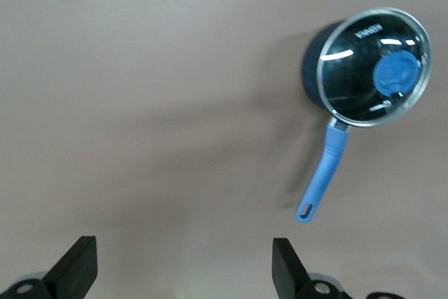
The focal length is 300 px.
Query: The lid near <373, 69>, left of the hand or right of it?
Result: From what I can see, right.
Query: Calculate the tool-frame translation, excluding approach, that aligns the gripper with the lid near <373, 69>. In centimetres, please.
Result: Move 25.5 centimetres right and 12.7 centimetres up.
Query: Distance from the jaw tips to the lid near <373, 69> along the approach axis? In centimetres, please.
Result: That'd be 27.6 centimetres.
